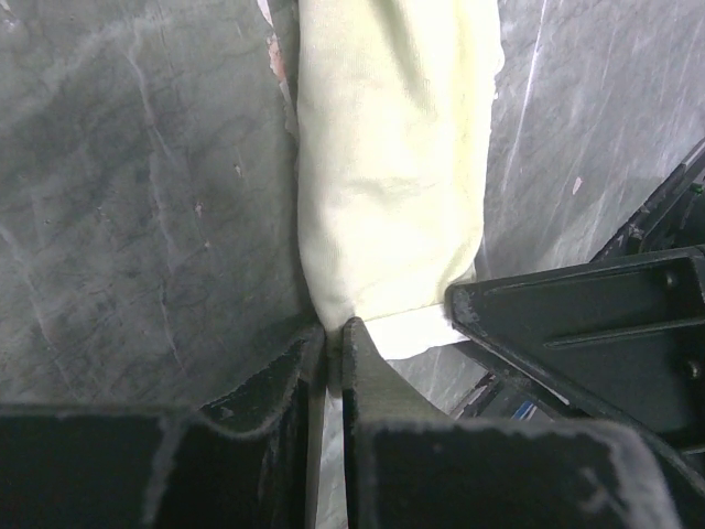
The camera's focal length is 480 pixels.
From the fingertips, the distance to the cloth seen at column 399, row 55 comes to 8cm.
